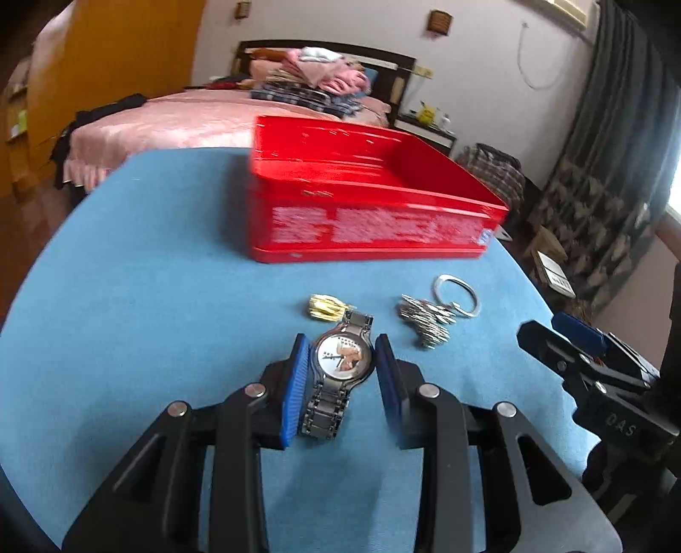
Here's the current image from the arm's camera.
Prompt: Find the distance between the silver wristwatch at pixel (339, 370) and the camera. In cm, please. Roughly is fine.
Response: 11 cm

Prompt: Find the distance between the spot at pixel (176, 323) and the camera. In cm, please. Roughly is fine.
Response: 14 cm

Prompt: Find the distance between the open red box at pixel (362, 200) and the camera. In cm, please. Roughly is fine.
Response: 17 cm

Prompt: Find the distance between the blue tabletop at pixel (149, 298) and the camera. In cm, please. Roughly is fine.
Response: 14 cm

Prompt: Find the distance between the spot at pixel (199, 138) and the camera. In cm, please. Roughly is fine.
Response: 52 cm

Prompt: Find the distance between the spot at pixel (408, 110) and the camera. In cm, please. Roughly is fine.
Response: 194 cm

